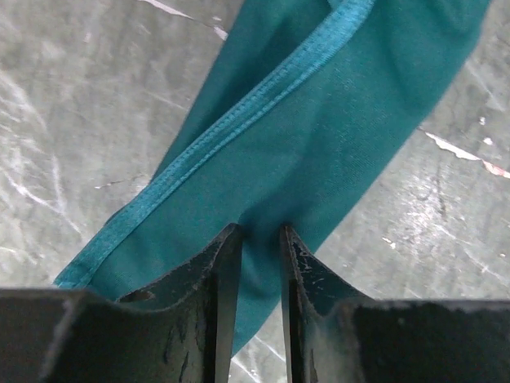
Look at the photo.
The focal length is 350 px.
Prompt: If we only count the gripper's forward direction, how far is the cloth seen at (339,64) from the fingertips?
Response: Estimated 4.5 centimeters.

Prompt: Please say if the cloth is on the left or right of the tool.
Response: For the cloth, it's right.

